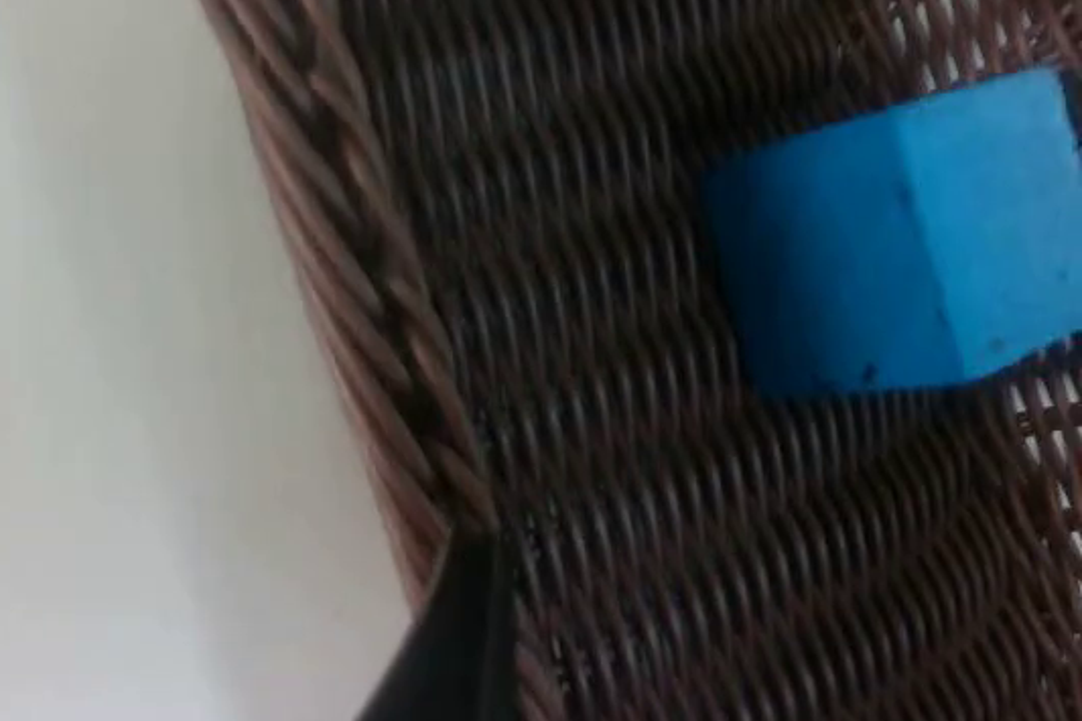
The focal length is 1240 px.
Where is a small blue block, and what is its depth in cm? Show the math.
Location: (900, 246)
Edge pixels: (875, 114), (948, 384)
Apparent size = √((948 − 875)² + (384 − 114)²) = 280 px
Actual size ≈ 4.9 cm
Distance = focal length × actual size / apparent size = 1240 × 4.9 / 280 = 21.7 cm
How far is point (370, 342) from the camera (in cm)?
16.8
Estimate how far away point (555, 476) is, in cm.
24.5
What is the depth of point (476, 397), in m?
0.241
